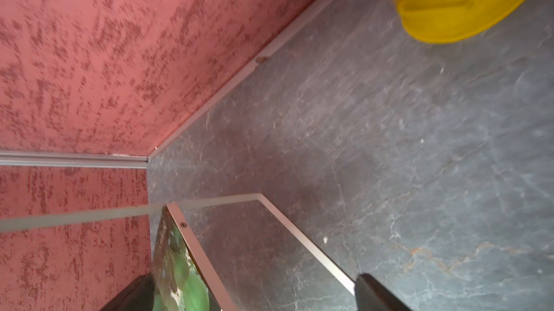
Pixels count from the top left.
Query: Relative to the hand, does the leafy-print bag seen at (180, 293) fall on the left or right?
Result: Left.
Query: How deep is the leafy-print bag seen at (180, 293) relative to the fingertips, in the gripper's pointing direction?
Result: ~7.1cm.
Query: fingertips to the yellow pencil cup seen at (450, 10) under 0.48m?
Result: Yes.
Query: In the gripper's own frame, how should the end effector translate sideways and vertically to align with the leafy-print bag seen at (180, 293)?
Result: 7.0cm left; 10.8cm down.
